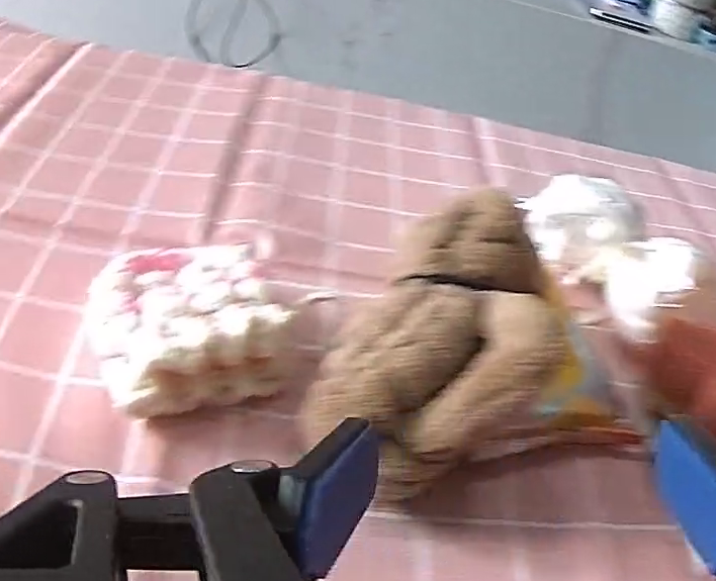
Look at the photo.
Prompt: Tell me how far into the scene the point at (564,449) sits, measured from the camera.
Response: 33.0 centimeters

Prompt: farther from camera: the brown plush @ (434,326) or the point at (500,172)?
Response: the point at (500,172)

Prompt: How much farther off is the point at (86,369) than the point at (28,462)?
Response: 4.7 centimeters

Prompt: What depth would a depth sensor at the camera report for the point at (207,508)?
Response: 9.3 centimeters

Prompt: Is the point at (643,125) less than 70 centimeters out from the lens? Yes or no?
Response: no

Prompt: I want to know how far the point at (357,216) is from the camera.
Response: 46.2 centimeters

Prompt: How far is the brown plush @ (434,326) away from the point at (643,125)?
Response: 152.1 centimeters

